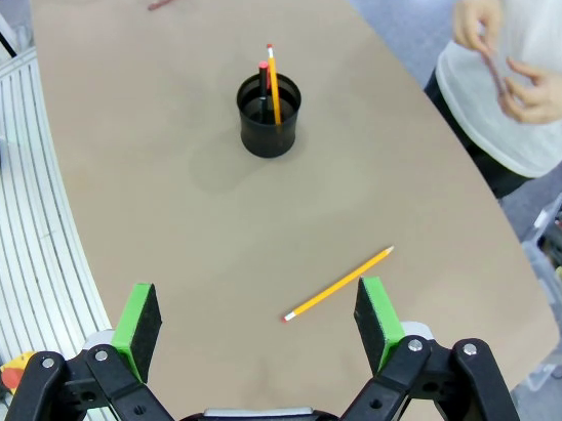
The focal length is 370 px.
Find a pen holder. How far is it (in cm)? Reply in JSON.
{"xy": [268, 139], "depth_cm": 49.4}
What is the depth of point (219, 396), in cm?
43.2
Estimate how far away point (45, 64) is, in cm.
62.8
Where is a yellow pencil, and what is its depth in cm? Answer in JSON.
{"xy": [311, 302], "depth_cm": 46.5}
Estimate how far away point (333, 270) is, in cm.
48.5
